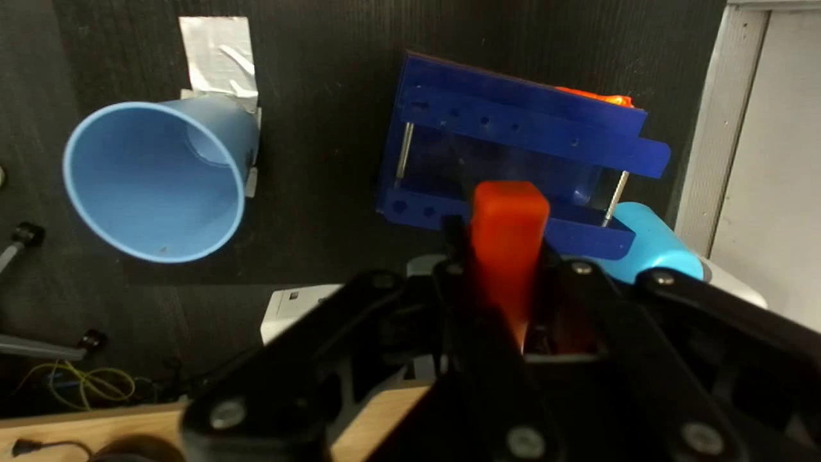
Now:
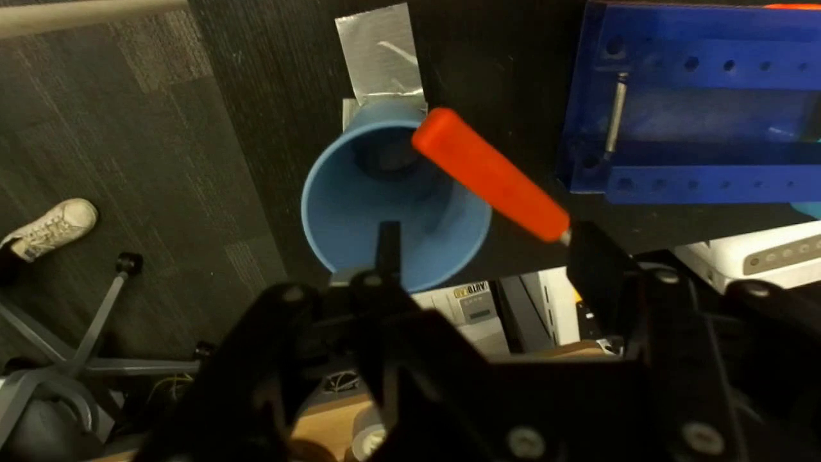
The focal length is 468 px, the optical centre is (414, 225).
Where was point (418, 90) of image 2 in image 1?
[252, 94]
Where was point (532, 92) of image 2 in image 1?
[357, 117]
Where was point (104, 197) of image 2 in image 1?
[15, 161]
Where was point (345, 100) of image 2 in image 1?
[183, 90]
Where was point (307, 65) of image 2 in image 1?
[150, 51]
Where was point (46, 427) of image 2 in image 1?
out of view
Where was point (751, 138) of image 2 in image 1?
[546, 196]
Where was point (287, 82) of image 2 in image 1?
[129, 63]
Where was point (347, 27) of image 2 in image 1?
[190, 26]
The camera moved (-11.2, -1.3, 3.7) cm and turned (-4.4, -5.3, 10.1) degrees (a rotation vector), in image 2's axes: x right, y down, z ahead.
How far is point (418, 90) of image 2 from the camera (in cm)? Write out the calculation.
Match in image 1: (252, 94)
Lens distortion: small
With the camera's turn undone = (252, 94) rotated by (4.4, 5.3, -10.1) degrees = (273, 86)
Shift in x = 273 - 418 = -145 px
Pixels from centre = 273 - 414 = -141 px
Depth = (focal length * move right - pixels from centre * move ahead) / shift = (468 * (-11.2) - (-141) * 3.7) / (-145) = (-5241.6 - (-521.7)) / (-145) = -4719.9 / (-145) = 32.6 cm
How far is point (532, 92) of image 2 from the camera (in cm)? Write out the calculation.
Match in image 1: (357, 117)
Lens distortion: small
With the camera's turn undone = (357, 117) rotated by (4.4, 5.3, -10.1) degrees = (378, 88)
Shift in x = 378 - 532 = -154 px
Pixels from centre = 378 - 414 = -36 px
Depth = (focal length * move right - pixels from centre * move ahead) / shift = (468 * (-11.2) - (-36) * 3.7) / (-154) = (-5241.6 - (-133.2)) / (-154) = -5108.4 / (-154) = 33.2 cm
